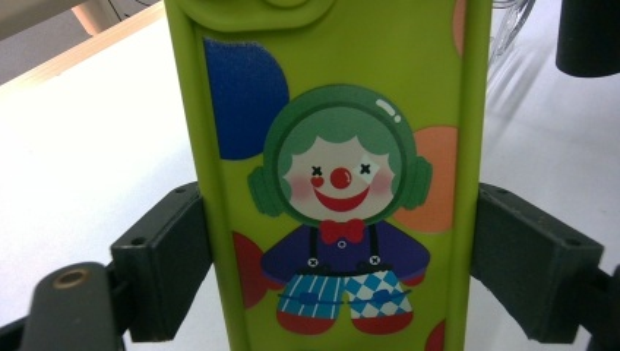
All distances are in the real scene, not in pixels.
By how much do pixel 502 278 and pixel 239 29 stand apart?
0.083 m

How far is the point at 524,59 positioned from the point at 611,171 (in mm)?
117

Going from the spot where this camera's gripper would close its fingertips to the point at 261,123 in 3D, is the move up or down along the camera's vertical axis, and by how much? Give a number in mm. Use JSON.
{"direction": "up", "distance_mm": 20}

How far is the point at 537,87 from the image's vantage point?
242 mm

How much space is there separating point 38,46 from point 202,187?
2241 mm

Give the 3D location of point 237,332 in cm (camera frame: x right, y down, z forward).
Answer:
(-2.0, 4.4, 8.8)

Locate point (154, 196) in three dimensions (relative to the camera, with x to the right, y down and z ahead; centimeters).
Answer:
(-10.7, 1.4, 21.8)

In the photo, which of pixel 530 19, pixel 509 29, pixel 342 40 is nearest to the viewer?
pixel 342 40

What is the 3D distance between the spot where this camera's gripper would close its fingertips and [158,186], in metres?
0.159

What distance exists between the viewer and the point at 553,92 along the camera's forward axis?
0.776ft

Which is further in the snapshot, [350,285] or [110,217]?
[110,217]

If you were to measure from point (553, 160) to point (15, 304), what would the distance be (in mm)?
336

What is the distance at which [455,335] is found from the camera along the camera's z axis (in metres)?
0.088

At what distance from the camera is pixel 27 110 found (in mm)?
291

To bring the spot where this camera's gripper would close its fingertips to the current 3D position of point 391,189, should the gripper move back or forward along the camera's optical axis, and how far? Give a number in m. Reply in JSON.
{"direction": "back", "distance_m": 0.034}

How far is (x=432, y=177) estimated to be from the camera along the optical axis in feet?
0.261

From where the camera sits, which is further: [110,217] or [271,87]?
[110,217]

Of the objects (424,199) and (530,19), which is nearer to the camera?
(424,199)

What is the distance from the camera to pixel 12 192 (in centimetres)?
23.2

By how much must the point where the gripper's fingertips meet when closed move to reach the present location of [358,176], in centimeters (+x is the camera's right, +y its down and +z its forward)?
(0.2, -0.7, -3.5)

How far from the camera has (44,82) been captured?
1.034ft

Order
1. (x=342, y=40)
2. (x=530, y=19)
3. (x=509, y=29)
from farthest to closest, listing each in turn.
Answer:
1. (x=530, y=19)
2. (x=509, y=29)
3. (x=342, y=40)

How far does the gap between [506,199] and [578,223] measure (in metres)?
0.143

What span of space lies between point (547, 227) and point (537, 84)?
23.4 cm

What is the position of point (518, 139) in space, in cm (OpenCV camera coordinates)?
(14.1, -2.5, 21.4)

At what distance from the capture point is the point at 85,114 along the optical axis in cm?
27.9

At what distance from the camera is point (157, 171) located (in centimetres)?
23.1
